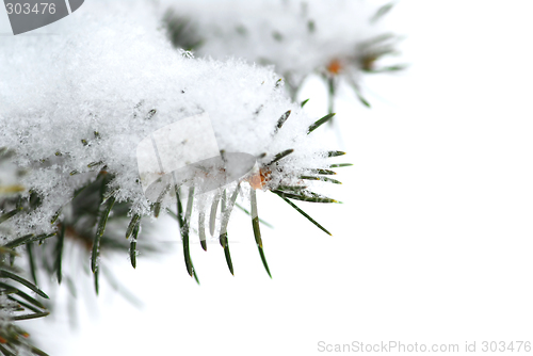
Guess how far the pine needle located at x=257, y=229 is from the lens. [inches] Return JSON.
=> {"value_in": 3.5}
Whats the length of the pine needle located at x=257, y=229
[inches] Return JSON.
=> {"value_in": 0.7}
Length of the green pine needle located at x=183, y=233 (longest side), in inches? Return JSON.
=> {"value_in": 0.7}
